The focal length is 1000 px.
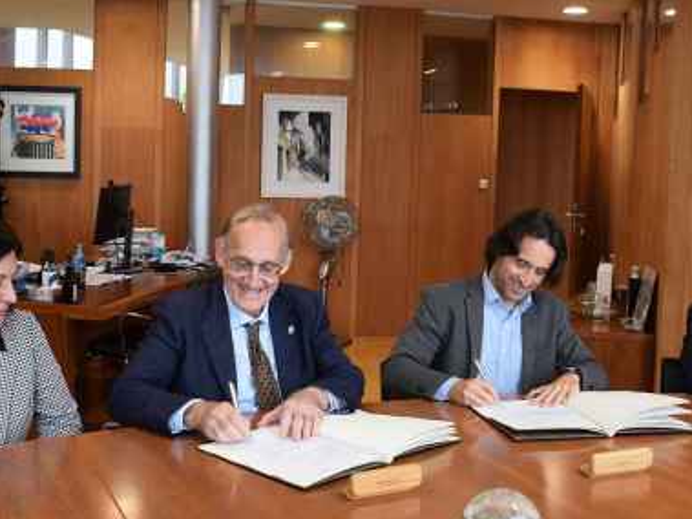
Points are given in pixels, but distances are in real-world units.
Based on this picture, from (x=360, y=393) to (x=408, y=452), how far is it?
58 cm

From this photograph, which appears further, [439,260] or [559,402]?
[439,260]

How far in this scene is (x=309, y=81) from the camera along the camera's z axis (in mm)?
8783

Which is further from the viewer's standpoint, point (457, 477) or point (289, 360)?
point (289, 360)

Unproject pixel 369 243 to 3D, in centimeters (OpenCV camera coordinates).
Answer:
(22, -14, 908)

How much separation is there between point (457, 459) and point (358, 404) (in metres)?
0.59

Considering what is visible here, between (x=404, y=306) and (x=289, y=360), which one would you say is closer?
(x=289, y=360)

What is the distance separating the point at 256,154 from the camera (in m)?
8.84

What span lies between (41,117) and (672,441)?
282 inches

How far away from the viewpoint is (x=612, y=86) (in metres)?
9.11

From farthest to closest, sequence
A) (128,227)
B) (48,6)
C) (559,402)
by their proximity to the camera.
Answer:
(48,6)
(128,227)
(559,402)

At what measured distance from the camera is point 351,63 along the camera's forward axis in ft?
29.1

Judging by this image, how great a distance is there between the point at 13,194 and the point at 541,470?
7274 mm

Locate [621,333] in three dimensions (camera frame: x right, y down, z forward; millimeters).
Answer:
(1513, 405, 5473)

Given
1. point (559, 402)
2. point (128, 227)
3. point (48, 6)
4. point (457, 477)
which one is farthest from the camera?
point (48, 6)

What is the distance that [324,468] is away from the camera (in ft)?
6.62

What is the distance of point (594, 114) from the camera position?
30.3 ft

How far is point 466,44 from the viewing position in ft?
30.1

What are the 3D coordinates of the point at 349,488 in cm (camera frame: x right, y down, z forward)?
(1, 44, 191)

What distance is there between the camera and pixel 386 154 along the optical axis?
8.98 m

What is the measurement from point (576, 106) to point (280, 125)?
278cm

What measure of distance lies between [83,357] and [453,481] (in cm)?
366

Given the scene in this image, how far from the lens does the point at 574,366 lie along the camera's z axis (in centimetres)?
322
